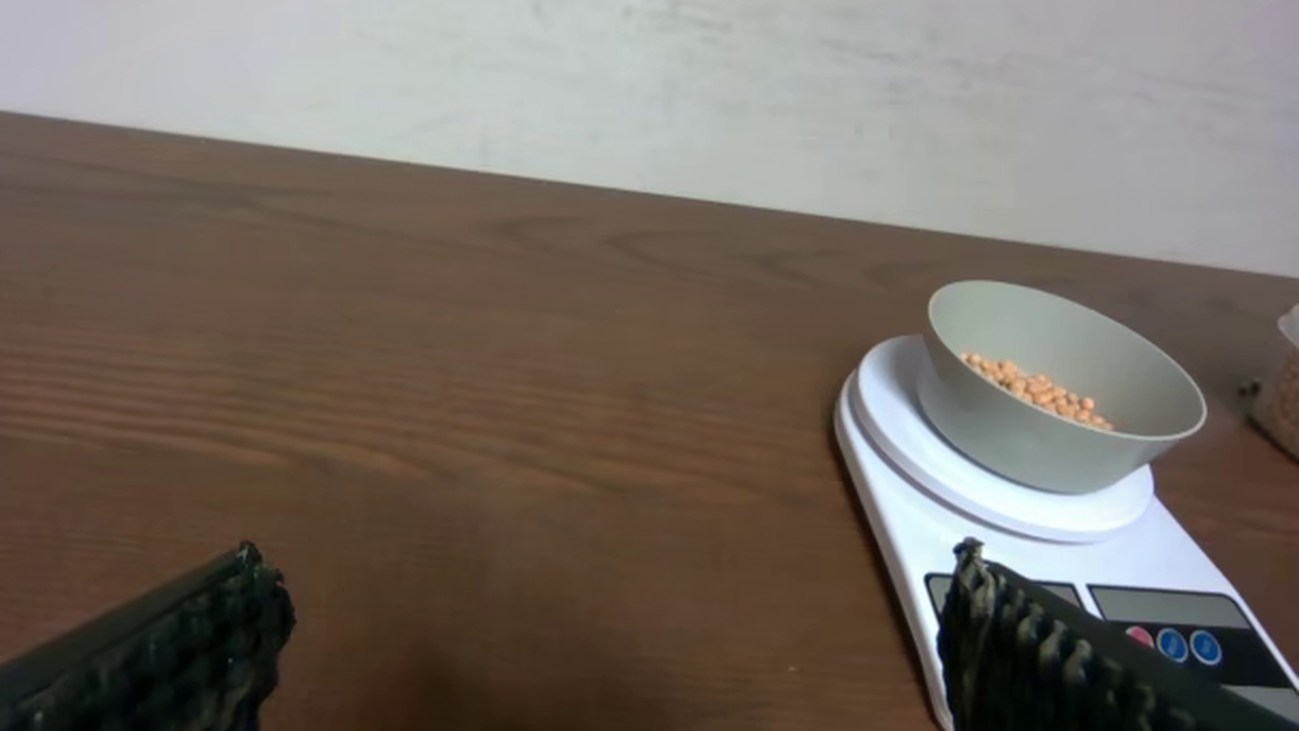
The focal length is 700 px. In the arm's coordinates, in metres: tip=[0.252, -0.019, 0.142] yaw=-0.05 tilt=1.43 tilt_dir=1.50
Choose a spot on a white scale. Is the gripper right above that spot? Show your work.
White scale: at (1097, 543)
Where the gripper would land: below the image
Error right in the image ≈ 0.230 m
Error up in the image ≈ 0.143 m
Image right, in the arm's axes = (cos(yaw), sin(yaw)) = (cos(-0.05), sin(-0.05)) = (0.999, -0.050)
Image up, in the arm's axes = (-sin(yaw), cos(yaw)) = (0.050, 0.999)
Move = error right × image right + error up × image up = 0.230 × (0.999, -0.050) + 0.143 × (0.050, 0.999) = (0.237, 0.131) m
New position = tip + move = (0.252, -0.019) + (0.237, 0.131) = (0.489, 0.112) m
Distance to move = √(0.237² + 0.131²) = 0.271 m
Lined up (within 0.02 m)? 0.271 ≥ 0.02, so no
